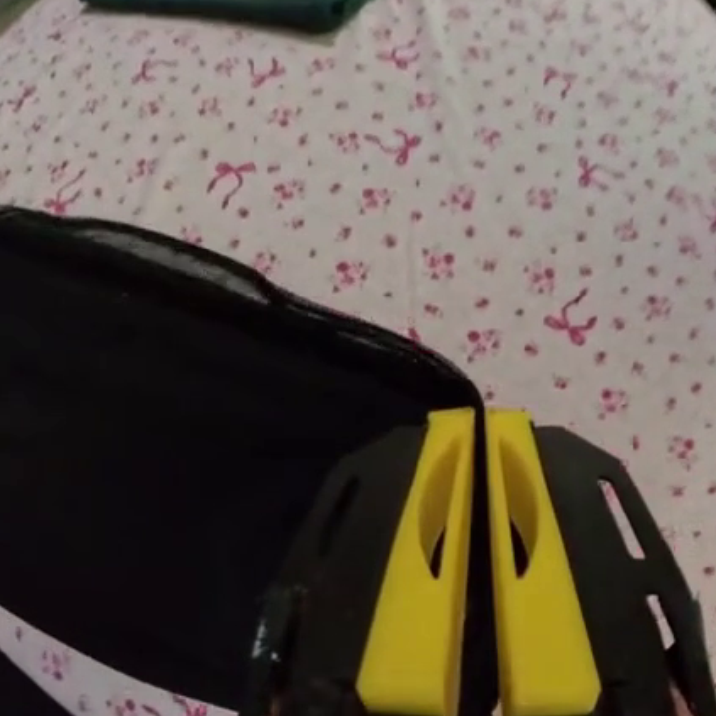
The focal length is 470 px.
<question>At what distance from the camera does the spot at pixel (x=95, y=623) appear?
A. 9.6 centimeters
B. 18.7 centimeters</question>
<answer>B.</answer>
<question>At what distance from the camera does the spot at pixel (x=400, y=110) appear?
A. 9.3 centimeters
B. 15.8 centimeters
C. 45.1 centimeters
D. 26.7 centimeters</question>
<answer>D.</answer>
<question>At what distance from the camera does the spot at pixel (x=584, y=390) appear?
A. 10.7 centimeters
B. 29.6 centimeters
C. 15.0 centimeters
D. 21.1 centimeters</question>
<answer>D.</answer>
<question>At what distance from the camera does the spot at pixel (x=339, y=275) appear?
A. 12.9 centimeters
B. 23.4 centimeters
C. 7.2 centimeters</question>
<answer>B.</answer>
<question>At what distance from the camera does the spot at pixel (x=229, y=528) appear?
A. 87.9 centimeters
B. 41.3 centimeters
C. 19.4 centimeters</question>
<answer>C.</answer>
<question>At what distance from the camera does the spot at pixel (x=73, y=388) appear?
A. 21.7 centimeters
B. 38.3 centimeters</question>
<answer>A.</answer>
